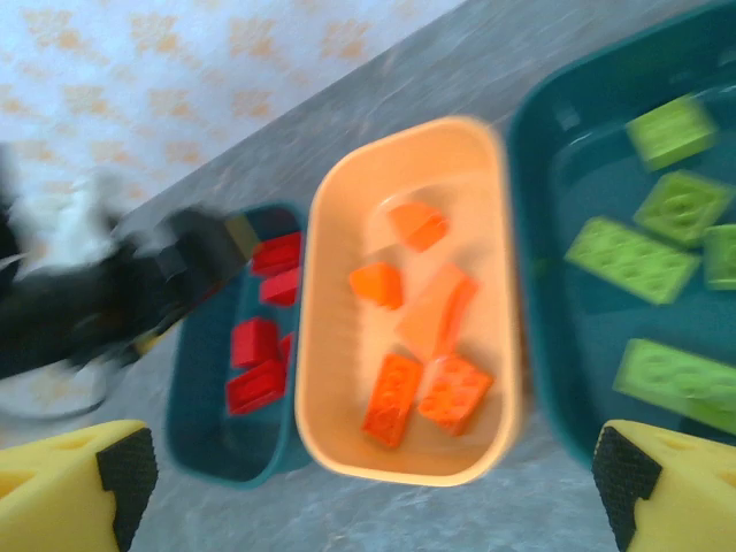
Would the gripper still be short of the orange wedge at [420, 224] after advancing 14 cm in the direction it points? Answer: Yes.
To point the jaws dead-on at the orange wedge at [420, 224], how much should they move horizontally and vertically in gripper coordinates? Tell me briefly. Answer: Move 37 mm to the right and 50 mm down.
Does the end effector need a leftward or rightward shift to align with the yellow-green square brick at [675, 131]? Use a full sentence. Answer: To reach the yellow-green square brick at [675, 131], the hand has to go right.
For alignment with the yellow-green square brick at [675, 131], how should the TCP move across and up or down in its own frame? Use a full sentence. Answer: It's 187 mm to the right and 30 mm up in the gripper's frame.
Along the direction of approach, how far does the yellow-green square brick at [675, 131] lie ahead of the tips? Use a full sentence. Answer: Depth-wise, along the approach, the yellow-green square brick at [675, 131] lies in front of the fingers by 217 mm.
